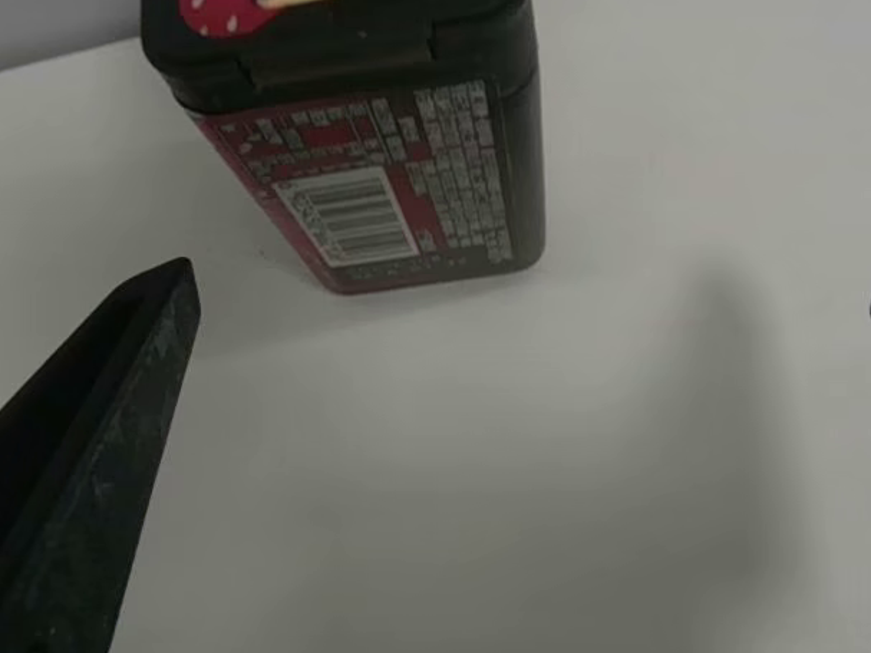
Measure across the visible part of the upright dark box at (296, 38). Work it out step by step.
Physical size ≈ 4.2 cm
Edge pixels: (140, 45), (534, 28)
Apparent size = sqrt((534 - 140)^2 + (45 - 28)^2) = 394 px
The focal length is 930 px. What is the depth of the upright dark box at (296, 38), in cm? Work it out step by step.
Distance = focal length * physical size / apparent size = 930 * 4.2 / 394 = 9.9 cm
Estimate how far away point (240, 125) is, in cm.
10.6
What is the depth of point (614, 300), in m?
0.175
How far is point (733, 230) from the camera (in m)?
0.177
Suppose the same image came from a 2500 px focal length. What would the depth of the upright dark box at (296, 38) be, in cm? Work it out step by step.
Distance = focal length * physical size / apparent size = 2500 * 4.2 / 394 = 26.6 cm
